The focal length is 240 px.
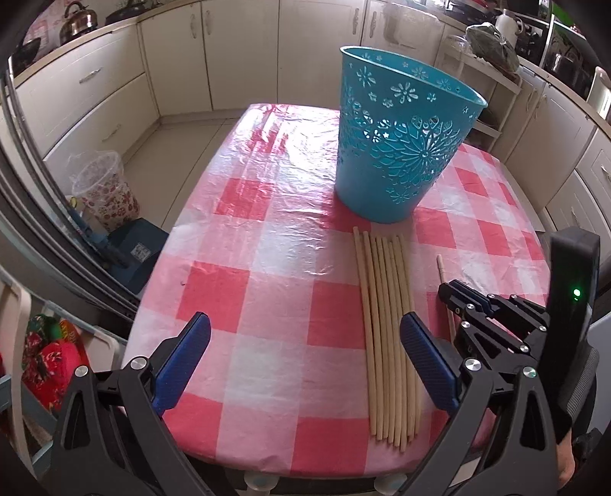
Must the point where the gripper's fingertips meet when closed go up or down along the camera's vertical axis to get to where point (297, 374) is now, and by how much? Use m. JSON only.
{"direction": "down", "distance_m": 0.057}

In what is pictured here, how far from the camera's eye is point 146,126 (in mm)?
967

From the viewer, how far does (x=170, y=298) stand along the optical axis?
17.3cm

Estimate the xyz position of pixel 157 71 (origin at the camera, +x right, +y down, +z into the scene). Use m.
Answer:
(-0.778, -0.938, 0.795)

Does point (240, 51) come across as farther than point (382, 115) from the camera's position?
Yes

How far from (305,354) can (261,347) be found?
3.3cm

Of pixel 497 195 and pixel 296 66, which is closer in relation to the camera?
pixel 497 195

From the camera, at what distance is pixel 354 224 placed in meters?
0.23

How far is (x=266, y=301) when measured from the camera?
0.602 ft

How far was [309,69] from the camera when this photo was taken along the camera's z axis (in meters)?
0.86

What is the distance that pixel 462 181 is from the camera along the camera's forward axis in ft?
0.97

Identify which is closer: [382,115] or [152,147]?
[382,115]

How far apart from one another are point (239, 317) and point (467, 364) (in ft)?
0.52

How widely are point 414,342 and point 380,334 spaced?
0.285 feet

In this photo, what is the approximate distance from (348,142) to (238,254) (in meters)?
0.14

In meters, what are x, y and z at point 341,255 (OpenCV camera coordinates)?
(0.035, 0.007, 0.213)

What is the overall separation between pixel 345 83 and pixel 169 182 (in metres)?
0.94

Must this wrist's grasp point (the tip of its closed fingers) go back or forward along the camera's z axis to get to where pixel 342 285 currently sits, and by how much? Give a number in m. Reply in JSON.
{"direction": "forward", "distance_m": 0.067}

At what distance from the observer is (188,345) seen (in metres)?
0.08

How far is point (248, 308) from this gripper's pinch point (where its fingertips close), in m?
0.07

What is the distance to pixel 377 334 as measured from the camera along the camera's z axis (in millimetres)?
173

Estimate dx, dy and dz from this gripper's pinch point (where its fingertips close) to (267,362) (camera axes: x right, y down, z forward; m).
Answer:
(-0.026, 0.049, 0.026)

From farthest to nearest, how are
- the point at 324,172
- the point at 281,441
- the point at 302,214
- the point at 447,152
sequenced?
the point at 324,172 > the point at 302,214 > the point at 447,152 > the point at 281,441

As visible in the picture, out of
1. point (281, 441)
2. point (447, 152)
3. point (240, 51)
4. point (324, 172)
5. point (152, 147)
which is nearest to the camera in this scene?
point (281, 441)

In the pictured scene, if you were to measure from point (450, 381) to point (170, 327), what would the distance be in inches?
7.41

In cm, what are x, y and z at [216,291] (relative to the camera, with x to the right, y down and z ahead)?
(-7.2, 3.6, 18.4)

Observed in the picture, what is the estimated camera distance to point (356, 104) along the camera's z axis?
152 millimetres
